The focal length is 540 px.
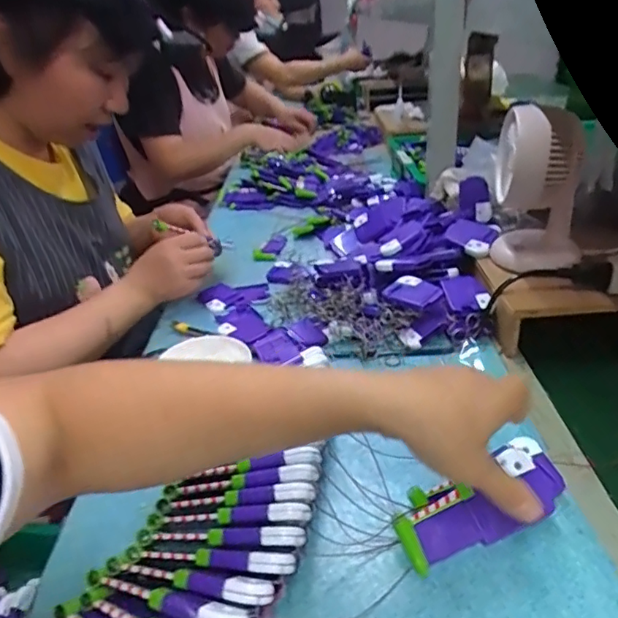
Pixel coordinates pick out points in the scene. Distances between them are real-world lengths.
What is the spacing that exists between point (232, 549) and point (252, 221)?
2.836 ft

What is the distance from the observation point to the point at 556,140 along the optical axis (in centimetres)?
57.5

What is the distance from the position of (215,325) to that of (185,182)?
1.015 meters

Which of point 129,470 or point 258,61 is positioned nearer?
point 129,470

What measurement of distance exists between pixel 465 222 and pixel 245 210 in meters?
0.580

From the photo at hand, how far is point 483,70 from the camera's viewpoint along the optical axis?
173.2 centimetres

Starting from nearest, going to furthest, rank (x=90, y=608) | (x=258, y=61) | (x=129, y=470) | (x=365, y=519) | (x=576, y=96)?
(x=129, y=470)
(x=90, y=608)
(x=365, y=519)
(x=576, y=96)
(x=258, y=61)

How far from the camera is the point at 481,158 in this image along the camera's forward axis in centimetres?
79.8

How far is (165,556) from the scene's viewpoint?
37.7 cm

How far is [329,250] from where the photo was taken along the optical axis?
925 mm

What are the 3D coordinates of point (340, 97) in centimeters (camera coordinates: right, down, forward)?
(14.8, -98.8, 251.3)

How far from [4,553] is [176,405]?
1.882 ft

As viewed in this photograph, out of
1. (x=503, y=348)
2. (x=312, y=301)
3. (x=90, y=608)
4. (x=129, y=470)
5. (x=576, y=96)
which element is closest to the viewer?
(x=129, y=470)

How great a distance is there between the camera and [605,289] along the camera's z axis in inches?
23.79

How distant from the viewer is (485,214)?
771 millimetres

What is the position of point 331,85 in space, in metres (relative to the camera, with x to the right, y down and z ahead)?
(0.103, -1.029, 2.480)

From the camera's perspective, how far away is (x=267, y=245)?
3.168 feet

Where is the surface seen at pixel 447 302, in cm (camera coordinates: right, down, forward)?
(16.6, -0.7, 64.4)

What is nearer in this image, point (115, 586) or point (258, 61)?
point (115, 586)

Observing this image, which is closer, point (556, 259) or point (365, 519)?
point (365, 519)

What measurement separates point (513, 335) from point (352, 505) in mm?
286

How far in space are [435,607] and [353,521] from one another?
3.44 inches

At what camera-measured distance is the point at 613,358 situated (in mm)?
605
